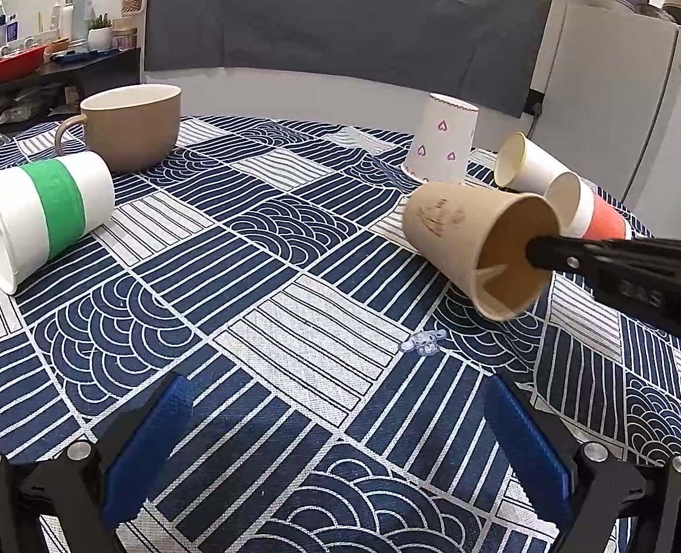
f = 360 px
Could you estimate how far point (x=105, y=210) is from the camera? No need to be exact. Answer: It's 196 millimeters away.
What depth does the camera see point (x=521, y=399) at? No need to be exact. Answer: Depth: 93 millimeters.
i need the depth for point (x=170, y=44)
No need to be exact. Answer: That's 746 millimeters.
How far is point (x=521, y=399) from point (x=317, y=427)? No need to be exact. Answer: approx 82 millimeters
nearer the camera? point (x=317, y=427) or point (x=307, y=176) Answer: Point (x=317, y=427) sits closer.
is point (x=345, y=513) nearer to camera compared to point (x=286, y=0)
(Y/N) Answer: Y
